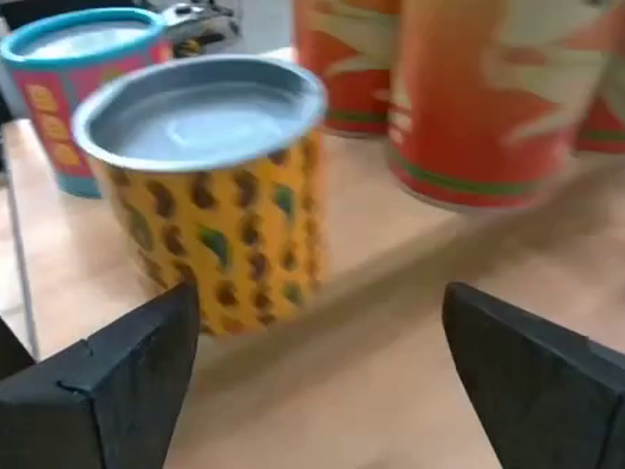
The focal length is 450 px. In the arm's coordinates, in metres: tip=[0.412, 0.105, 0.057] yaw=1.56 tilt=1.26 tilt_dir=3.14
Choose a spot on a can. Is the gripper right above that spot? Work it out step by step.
Can: at (205, 185)
Where the gripper would land: (317, 437)
Gap right in the picture ≈ -0.026 m
Gap up in the picture ≈ 0.005 m
Picture right, in the arm's axes = (cos(yaw), sin(yaw)) = (cos(1.56), sin(1.56)) = (0.011, 1.000)
Picture up, in the arm's axes = (-sin(yaw), cos(yaw)) = (-1.000, 0.011)
Move = gap right × picture right + gap up × picture up = -0.026 × (0.011, 1.000) + 0.005 × (-1.000, 0.011) = (-0.005, -0.026) m
Goal = tip + move = (0.412, 0.105) + (-0.005, -0.026) = (0.407, 0.079) m
Distance to move = √((-0.005)² + (-0.026)²) = 0.026 m
Lined up (within 0.02 m)? 0.026 ≥ 0.02, so no
